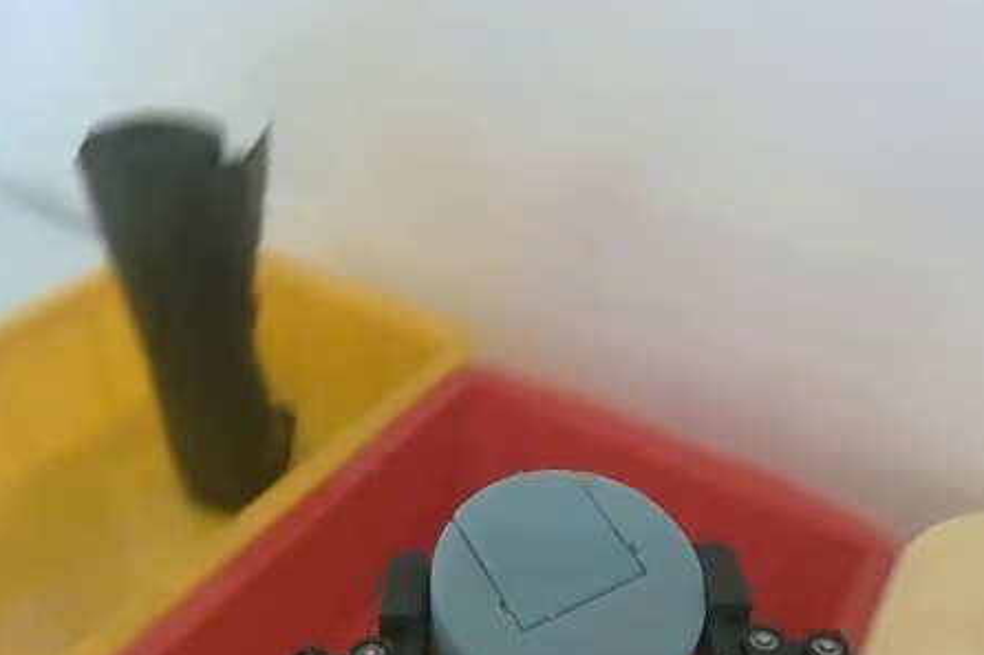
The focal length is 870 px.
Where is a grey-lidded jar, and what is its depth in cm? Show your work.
Pixel: (565, 623)
Endpoints: (431, 614), (704, 614)
Size in the image = 704 − 431 = 273 px
Actual size ≈ 4.9 cm
Depth = focal length × actual size / size in the image = 870 × 4.9 / 273 = 15.6 cm
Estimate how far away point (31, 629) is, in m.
0.33
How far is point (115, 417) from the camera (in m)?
0.42
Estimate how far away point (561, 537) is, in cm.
16.5
